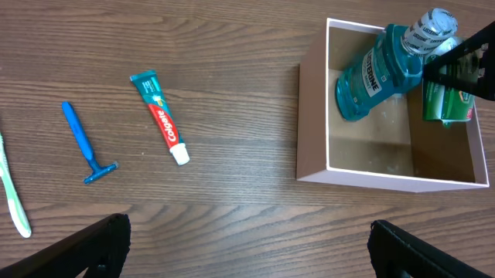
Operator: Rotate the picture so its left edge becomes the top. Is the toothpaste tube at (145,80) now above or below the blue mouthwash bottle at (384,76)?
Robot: above
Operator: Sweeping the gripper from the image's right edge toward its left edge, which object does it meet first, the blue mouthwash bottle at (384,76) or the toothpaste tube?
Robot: the blue mouthwash bottle
